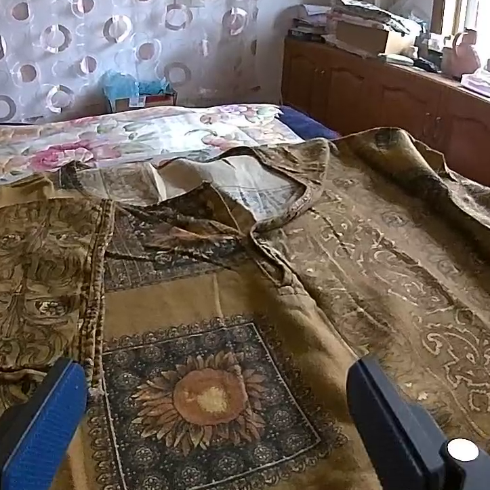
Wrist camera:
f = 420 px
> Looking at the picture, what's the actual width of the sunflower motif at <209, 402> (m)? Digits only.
0.058
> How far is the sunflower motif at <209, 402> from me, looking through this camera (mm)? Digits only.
175
